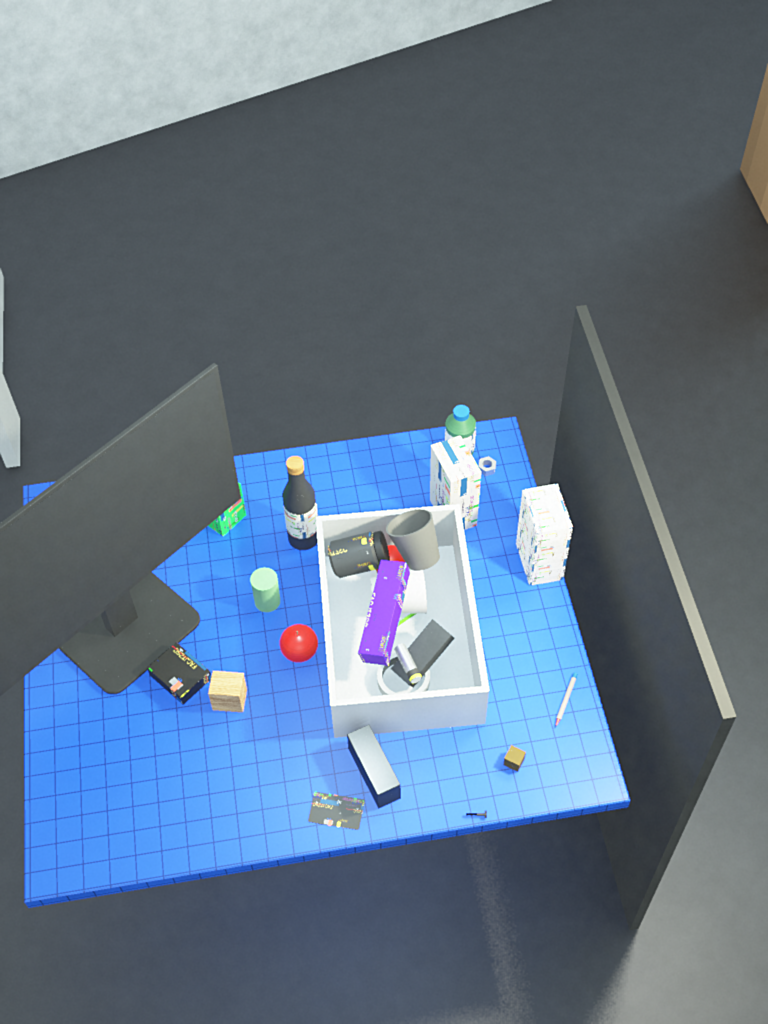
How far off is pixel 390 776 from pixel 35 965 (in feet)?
3.495

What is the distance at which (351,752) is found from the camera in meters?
2.139

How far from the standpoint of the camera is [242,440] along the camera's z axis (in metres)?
3.453

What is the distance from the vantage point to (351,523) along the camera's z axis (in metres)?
2.307

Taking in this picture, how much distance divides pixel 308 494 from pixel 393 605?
0.264m

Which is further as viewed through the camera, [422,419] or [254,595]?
[422,419]

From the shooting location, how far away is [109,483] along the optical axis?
1.994 metres

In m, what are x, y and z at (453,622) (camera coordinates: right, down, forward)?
(0.125, 0.199, 2.299)

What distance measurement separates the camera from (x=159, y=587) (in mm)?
2344

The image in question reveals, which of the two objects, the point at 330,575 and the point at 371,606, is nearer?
the point at 371,606

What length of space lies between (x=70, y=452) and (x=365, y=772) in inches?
66.51

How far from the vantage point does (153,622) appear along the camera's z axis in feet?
7.547

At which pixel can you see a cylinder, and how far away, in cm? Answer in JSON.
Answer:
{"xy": [265, 589], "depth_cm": 225.9}

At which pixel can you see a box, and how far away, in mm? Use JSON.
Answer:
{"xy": [384, 613], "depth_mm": 2178}

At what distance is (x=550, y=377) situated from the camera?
11.706ft

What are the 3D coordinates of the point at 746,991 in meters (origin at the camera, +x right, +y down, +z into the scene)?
(0.738, 0.976, 2.591)

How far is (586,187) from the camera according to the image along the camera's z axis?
13.227ft

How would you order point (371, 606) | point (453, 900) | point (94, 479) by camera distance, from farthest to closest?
point (453, 900) > point (371, 606) > point (94, 479)

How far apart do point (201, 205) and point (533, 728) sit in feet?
7.927
